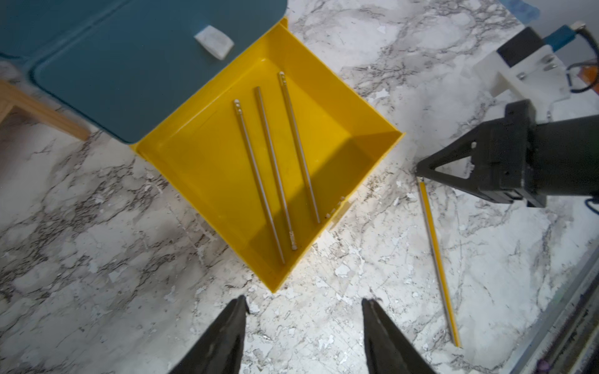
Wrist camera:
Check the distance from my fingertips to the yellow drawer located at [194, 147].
0.219 m.
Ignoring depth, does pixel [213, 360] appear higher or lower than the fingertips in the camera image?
Lower.
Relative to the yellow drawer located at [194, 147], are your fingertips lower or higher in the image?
Lower.
